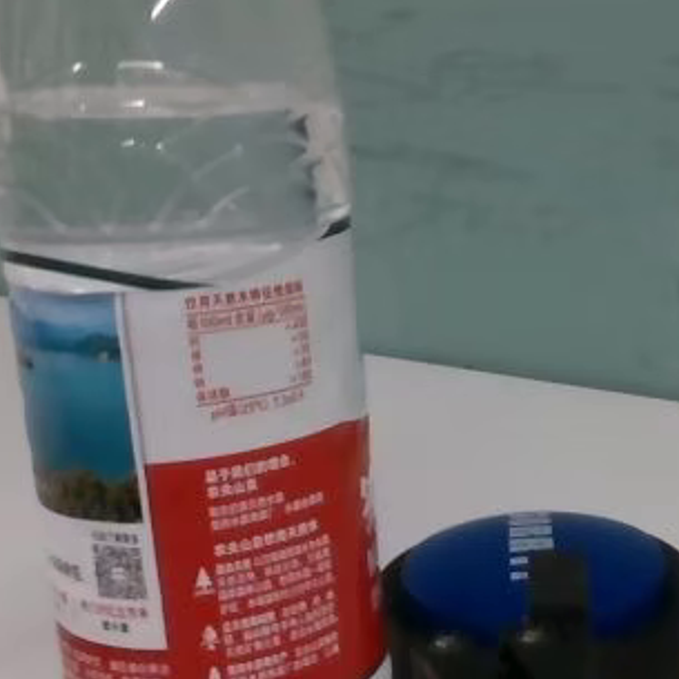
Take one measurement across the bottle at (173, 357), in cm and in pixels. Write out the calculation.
Actual span ≈ 6.0 cm
Endpoints: (20, 371), (357, 342)
Span in pixels = √((357 - 20)² + (371 - 342)²) = 338 px
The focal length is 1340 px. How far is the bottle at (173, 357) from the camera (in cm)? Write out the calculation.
Depth = focal length × actual span / span in pixels = 1340 × 6.0 / 338 = 23.8 cm
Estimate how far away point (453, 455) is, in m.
0.515
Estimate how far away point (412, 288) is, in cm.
64.4
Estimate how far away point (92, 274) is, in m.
0.226
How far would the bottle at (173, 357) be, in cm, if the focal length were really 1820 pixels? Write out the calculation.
Depth = focal length × actual span / span in pixels = 1820 × 6.0 / 338 = 32.3 cm
